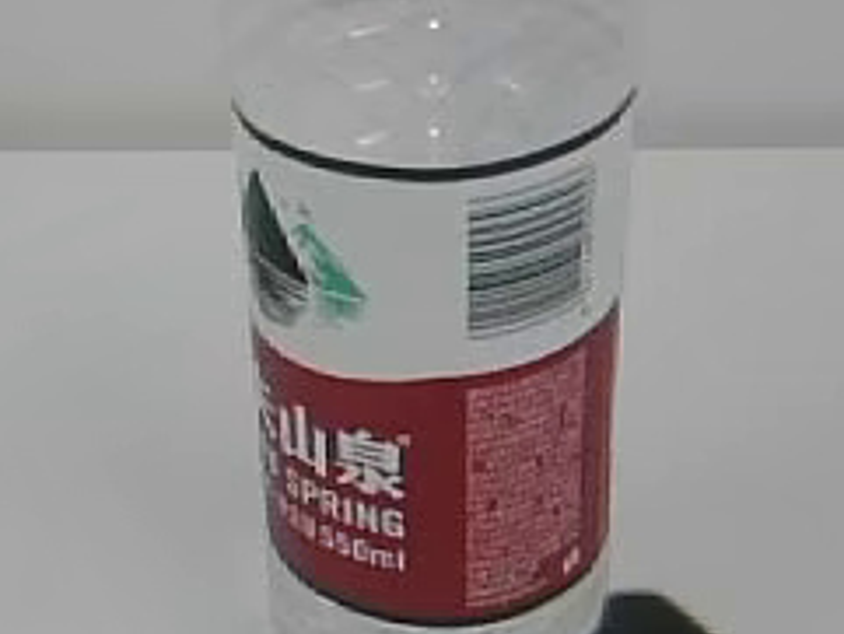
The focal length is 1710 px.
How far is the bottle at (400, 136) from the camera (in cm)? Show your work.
Real span ≈ 5.9 cm
Edges: (236, 134), (628, 140)
Apparent span = √((628 - 236)² + (140 - 134)²) = 392 px
Depth = focal length × real span / apparent span = 1710 × 5.9 / 392 = 25.7 cm
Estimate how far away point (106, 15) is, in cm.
51.8
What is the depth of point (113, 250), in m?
0.475
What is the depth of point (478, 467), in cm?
27.4
